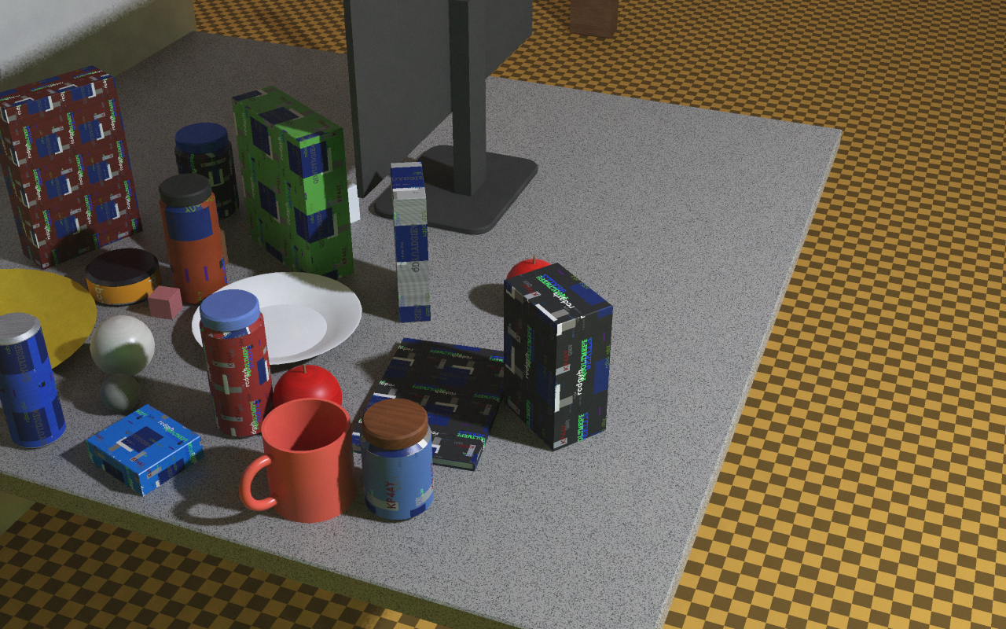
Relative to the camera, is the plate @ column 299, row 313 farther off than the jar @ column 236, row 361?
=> Yep.
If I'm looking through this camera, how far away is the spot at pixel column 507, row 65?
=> Looks like 3.67 m.
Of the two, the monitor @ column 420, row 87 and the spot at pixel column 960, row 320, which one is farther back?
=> The spot at pixel column 960, row 320 is farther.
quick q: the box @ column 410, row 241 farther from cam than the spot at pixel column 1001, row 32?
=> Nope.
